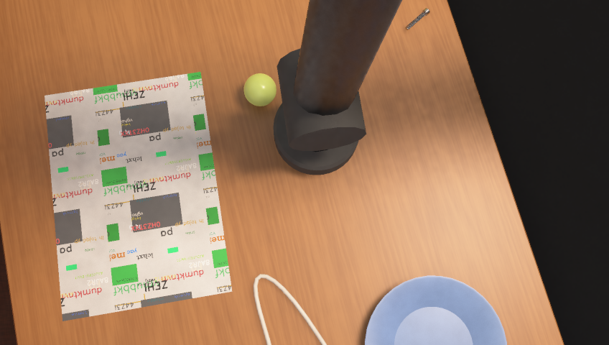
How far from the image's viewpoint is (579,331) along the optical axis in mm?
1267

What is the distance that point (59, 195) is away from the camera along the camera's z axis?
2.427 ft

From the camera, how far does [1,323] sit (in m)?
0.85

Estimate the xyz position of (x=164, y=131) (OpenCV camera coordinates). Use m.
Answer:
(-0.186, -0.054, 0.762)

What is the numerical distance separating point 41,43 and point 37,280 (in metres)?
0.32

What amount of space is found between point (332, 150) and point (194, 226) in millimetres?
200

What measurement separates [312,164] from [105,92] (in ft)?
0.98

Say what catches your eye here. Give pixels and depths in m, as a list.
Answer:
- ball [260,89]: 0.734 m
- bolt [415,21]: 0.797 m

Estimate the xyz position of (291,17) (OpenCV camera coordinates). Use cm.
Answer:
(-1.9, -21.6, 80.2)

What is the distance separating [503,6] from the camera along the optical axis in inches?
49.23

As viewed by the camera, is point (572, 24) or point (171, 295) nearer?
point (171, 295)

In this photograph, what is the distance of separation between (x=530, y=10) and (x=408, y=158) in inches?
22.83

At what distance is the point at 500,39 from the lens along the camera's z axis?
1301 millimetres

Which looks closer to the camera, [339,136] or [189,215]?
[339,136]

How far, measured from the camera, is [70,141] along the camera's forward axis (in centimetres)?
75.6

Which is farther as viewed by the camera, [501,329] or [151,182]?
[151,182]

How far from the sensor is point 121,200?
2.429 ft

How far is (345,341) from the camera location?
0.71 metres
